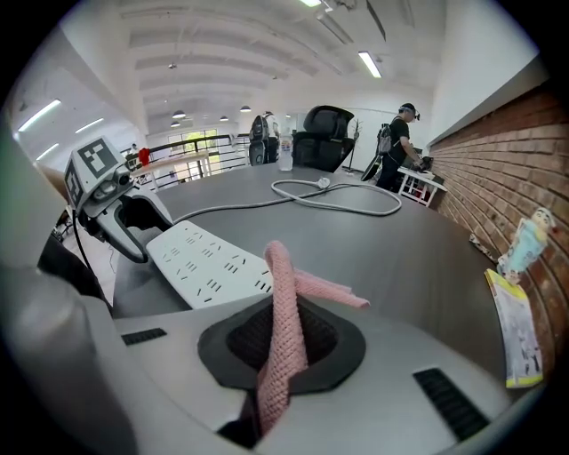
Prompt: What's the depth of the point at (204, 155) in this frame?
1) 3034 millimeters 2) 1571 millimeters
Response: 2

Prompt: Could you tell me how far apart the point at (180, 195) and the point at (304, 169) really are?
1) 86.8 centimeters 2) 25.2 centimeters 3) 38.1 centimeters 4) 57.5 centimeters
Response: 4

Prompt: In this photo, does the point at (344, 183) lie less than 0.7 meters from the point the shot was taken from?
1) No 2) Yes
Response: 2

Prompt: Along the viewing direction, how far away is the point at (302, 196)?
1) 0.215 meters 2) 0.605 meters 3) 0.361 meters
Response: 3

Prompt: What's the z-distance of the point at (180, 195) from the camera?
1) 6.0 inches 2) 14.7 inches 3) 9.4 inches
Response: 2

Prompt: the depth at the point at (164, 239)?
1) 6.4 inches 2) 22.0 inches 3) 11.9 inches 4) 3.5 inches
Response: 1

